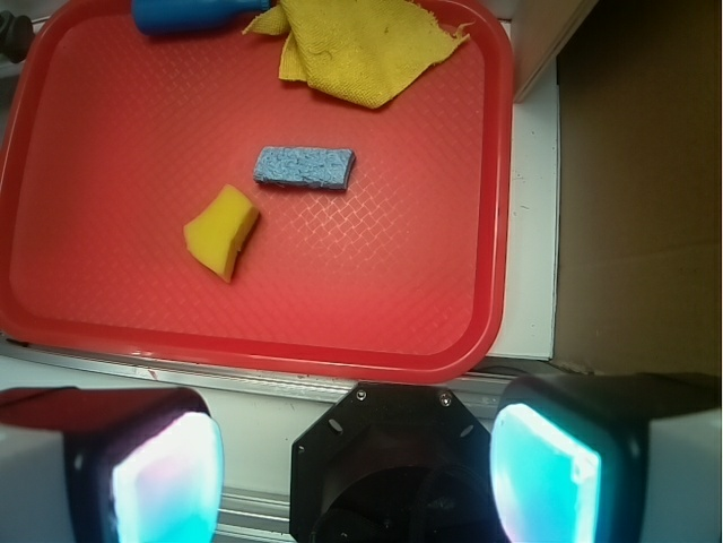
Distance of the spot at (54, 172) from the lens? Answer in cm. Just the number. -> 29.7
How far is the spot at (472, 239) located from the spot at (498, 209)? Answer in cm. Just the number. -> 2.8
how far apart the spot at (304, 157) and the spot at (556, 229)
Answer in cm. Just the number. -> 19.8
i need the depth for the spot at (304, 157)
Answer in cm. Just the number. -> 27.8
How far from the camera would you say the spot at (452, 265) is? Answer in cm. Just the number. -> 28.0
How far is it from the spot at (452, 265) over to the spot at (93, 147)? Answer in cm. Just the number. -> 30.9
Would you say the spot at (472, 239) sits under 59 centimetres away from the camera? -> yes
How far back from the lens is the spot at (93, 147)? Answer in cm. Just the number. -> 29.8
